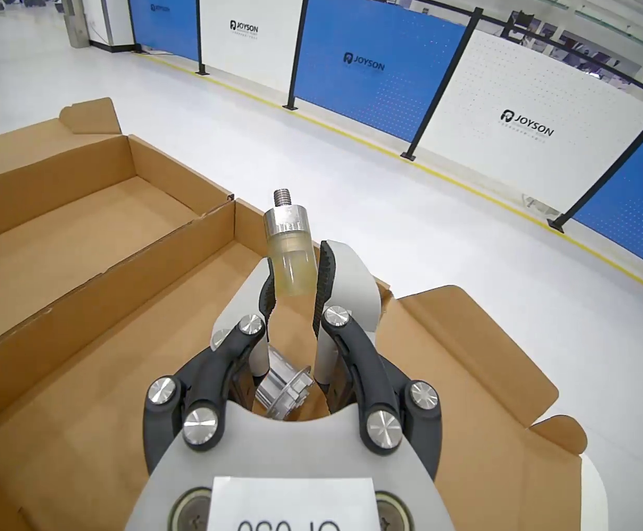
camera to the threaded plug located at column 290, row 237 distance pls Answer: roughly 12.5 cm
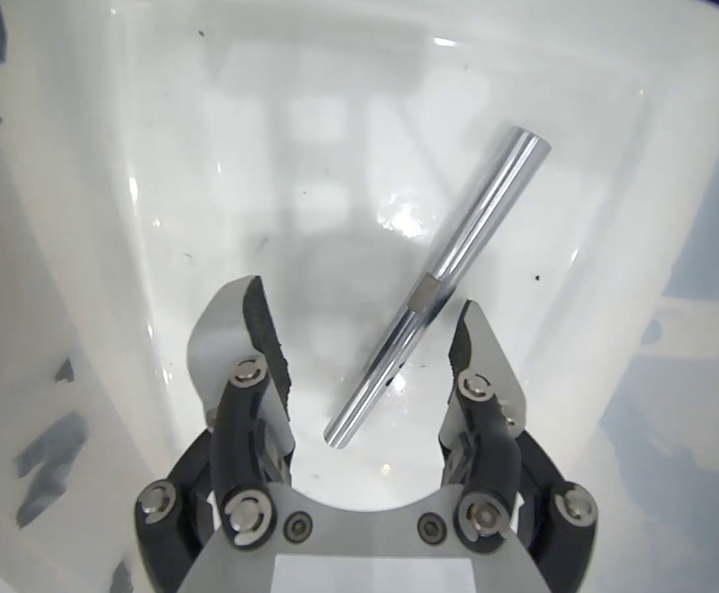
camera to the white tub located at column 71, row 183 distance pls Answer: roughly 11.3 cm
